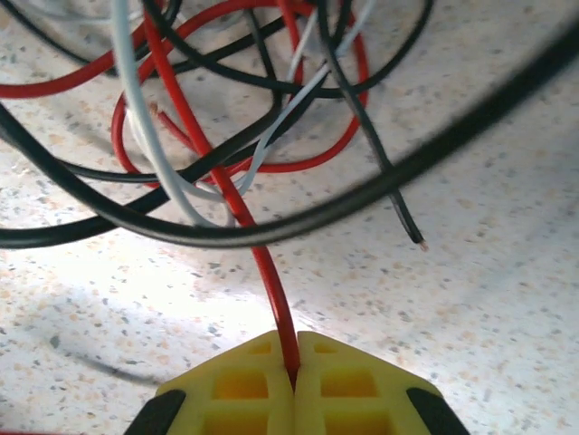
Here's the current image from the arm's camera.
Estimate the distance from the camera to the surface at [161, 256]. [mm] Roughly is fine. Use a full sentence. The surface at [161, 256] has a depth from the camera of 128 millimeters.
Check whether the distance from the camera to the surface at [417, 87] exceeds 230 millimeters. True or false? false
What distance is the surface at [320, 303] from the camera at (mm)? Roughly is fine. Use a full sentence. From where the picture was taken, the surface at [320, 303] is about 138 millimeters away.
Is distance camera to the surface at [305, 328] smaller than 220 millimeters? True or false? true
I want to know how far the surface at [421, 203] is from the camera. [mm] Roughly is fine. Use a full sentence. In camera coordinates, the surface at [421, 203] has a depth of 133 millimeters.
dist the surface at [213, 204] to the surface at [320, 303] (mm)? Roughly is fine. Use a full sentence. The 3D distance between the surface at [213, 204] and the surface at [320, 303] comes to 55 millimeters.
